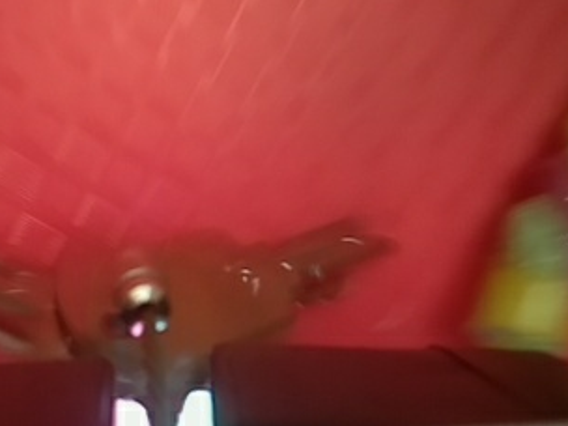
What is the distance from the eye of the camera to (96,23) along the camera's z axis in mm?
102

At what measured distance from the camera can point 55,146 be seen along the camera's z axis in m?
0.104

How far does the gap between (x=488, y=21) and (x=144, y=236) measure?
0.073 meters

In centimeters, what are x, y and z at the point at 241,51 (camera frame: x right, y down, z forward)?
(-0.7, -2.8, 10.8)

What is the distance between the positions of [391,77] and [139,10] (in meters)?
0.046

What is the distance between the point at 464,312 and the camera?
0.124 m

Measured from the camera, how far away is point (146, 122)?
4.19 inches

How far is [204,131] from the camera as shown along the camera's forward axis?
109 mm

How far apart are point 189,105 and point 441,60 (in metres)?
0.046

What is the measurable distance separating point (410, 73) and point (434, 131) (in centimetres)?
1.1

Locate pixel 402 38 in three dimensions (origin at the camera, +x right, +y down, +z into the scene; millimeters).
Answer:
(21, -31, 114)

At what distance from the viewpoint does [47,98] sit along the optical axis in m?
0.102

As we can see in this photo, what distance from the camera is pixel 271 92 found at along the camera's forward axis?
110mm

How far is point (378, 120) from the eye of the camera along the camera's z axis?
0.115m

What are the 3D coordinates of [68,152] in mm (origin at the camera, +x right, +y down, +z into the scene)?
(-37, -11, 104)

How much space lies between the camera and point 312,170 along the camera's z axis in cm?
11.4

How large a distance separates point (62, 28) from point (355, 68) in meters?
0.052

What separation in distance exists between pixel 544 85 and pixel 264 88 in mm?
52
